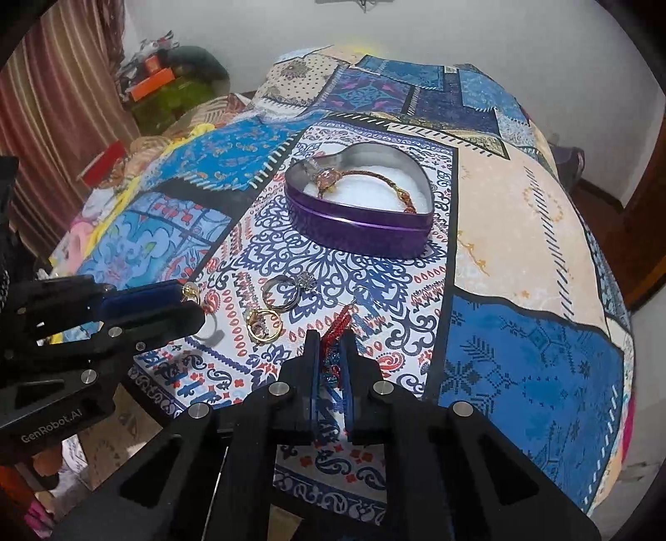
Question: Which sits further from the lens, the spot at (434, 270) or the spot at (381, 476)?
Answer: the spot at (434, 270)

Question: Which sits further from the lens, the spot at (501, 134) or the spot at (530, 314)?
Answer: the spot at (501, 134)

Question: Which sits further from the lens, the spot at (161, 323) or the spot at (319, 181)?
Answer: the spot at (319, 181)

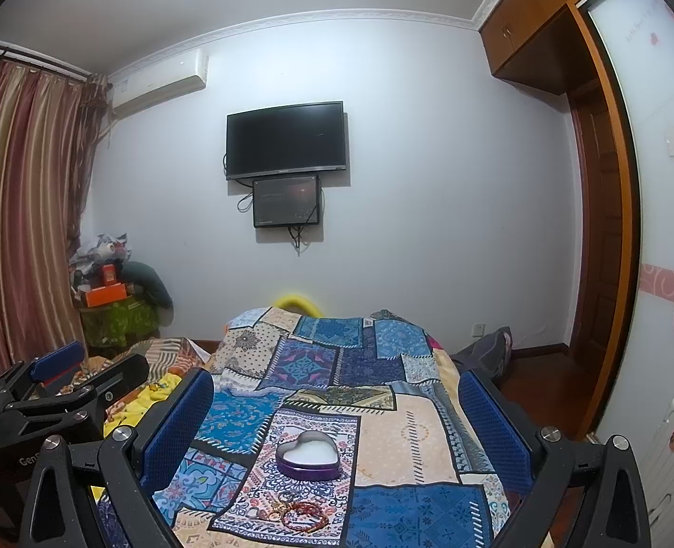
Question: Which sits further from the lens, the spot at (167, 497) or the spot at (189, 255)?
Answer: the spot at (189, 255)

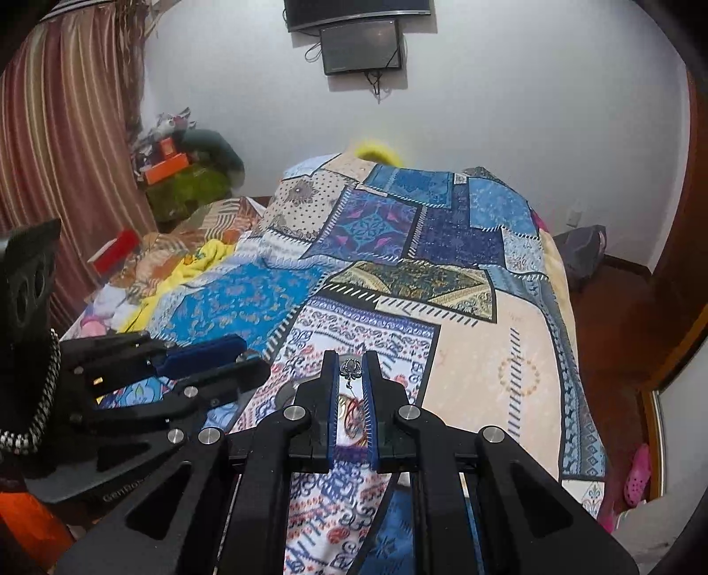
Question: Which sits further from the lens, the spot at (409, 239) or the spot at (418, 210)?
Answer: the spot at (418, 210)

